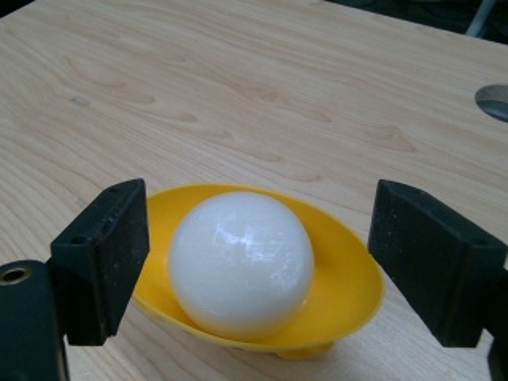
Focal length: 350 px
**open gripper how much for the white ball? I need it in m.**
roughly 0.063 metres

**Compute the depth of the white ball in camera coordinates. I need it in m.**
roughly 0.146 metres

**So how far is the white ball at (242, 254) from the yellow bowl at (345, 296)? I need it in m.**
roughly 0.053 metres

